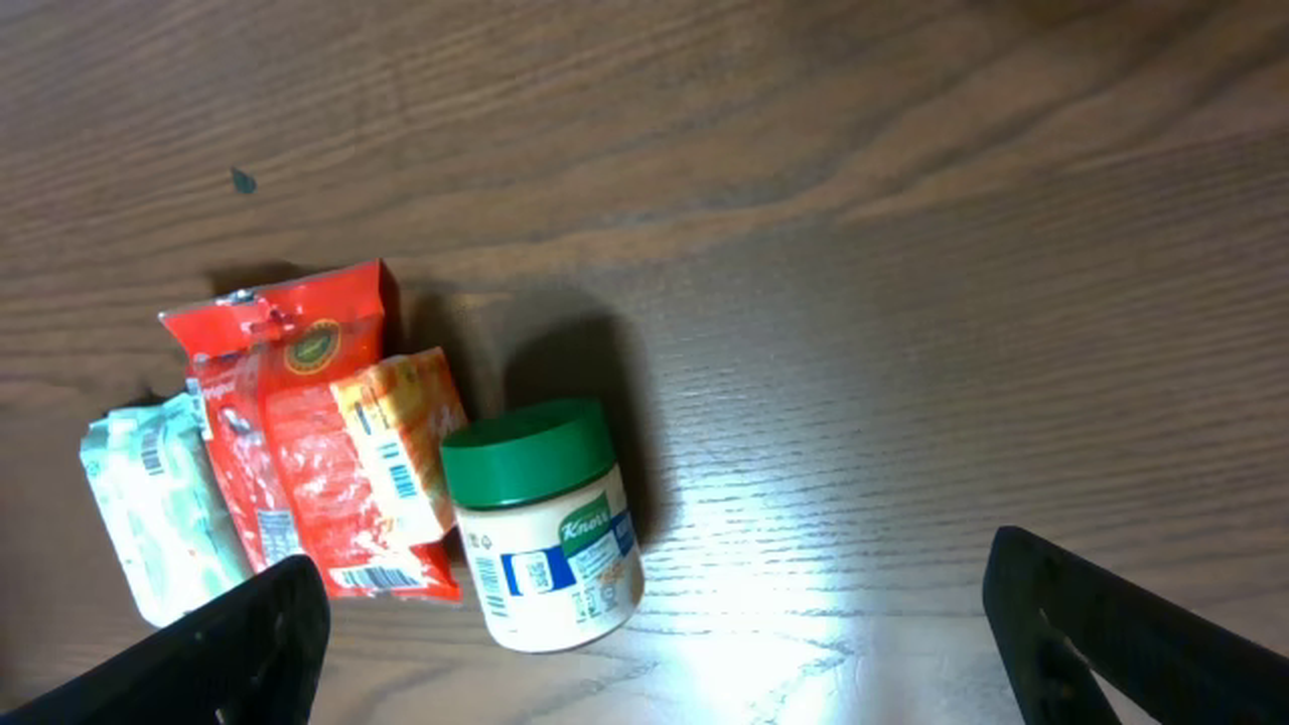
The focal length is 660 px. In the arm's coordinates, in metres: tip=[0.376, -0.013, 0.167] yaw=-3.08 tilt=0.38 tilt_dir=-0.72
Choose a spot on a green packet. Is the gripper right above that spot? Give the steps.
Green packet: pixel (146, 462)
Spot straight below the gripper: (761, 376)
Error right in the image ~ -0.311 m
Error up in the image ~ -0.058 m
Image right, in the arm's axes = (cos(yaw), sin(yaw)) = (cos(-3.08), sin(-3.08)) = (-0.998, -0.062)
Image up, in the arm's axes = (-sin(yaw), cos(yaw)) = (0.062, -0.998)
Move = error right * image right + error up * image up = -0.311 * (-0.998, -0.062) + (-0.058) * (0.062, -0.998) = (0.307, 0.077) m
New position = tip + move = (0.376, -0.013) + (0.307, 0.077) = (0.683, 0.064) m
Distance to move = sqrt(0.307**2 + 0.077**2) = 0.317 m
Lined up (within 0.02 m)? 0.317 >= 0.02, so no
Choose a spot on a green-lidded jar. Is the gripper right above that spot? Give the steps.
Green-lidded jar: pixel (530, 462)
Spot straight below the gripper: (761, 376)
Error right in the image ~ -0.074 m
Error up in the image ~ -0.025 m
Image right, in the arm's axes = (cos(yaw), sin(yaw)) = (cos(-3.08), sin(-3.08)) = (-0.998, -0.062)
Image up, in the arm's axes = (-sin(yaw), cos(yaw)) = (0.062, -0.998)
Move = error right * image right + error up * image up = -0.074 * (-0.998, -0.062) + (-0.025) * (0.062, -0.998) = (0.072, 0.030) m
New position = tip + move = (0.376, -0.013) + (0.072, 0.030) = (0.448, 0.017) m
Distance to move = sqrt(0.072**2 + 0.030**2) = 0.078 m
Lined up (within 0.02 m)? 0.078 >= 0.02, so no
